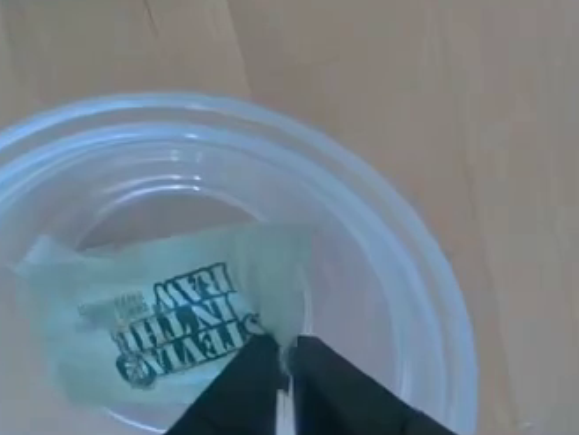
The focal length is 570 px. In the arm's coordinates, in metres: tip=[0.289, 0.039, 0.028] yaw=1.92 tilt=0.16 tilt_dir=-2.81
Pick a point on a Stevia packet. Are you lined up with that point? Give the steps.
Stevia packet: pixel (166, 319)
Going straight down, the gripper lands at: (268, 315)
Gap right in the picture ≈ -0.025 m
Gap up in the picture ≈ 0.003 m
Picture right, in the arm's axes = (cos(yaw), sin(yaw)) = (cos(1.92), sin(1.92)) = (-0.342, 0.940)
Picture up, in the arm's axes = (-sin(yaw), cos(yaw)) = (-0.940, -0.342)
Move = gap right × picture right + gap up × picture up = -0.025 × (-0.342, 0.940) + 0.003 × (-0.940, -0.342) = (0.006, -0.025) m
Target = tip + move = (0.289, 0.039) + (0.006, -0.025) = (0.295, 0.014) m
Distance to move = √(0.006² + (-0.025)²) = 0.026 m
Lined up (within 0.02 m)? 0.026 ≥ 0.02, so no
